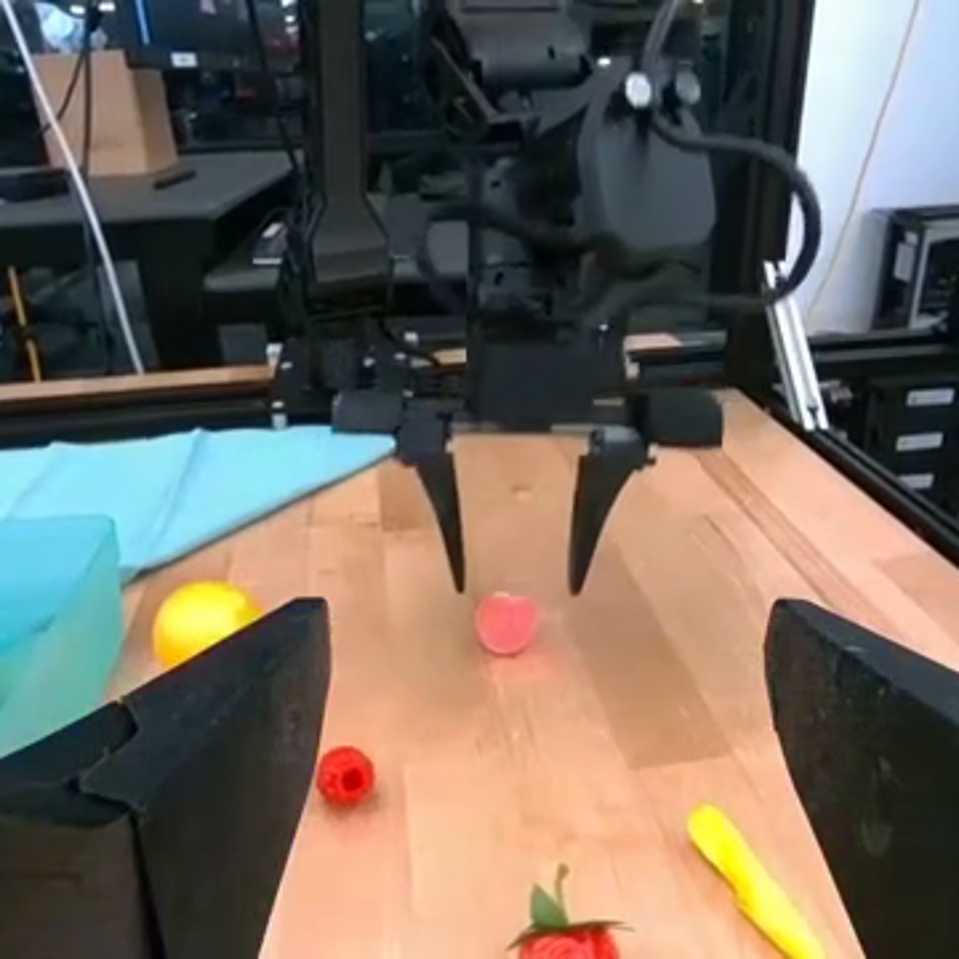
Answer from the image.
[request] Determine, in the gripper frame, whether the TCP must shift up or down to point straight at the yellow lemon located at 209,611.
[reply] Down
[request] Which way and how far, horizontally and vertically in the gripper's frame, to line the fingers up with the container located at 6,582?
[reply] 25.7 centimeters to the left, 14.4 centimeters down
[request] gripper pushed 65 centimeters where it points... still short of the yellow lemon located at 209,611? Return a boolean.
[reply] False
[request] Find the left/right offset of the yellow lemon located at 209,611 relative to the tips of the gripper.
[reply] 13.7 centimeters to the left
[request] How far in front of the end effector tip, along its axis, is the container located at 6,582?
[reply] 30.9 centimeters
